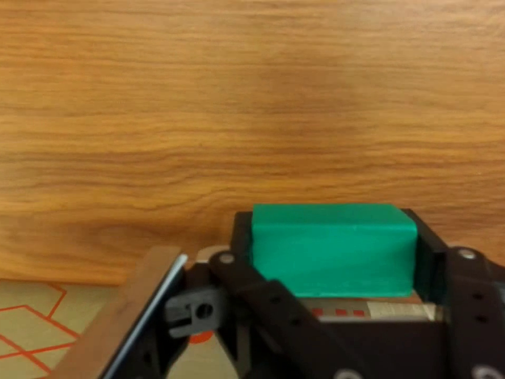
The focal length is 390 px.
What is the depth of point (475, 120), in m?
0.200
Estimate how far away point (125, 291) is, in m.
0.102
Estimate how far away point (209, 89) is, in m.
0.201
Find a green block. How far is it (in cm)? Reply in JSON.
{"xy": [334, 258], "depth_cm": 14.7}
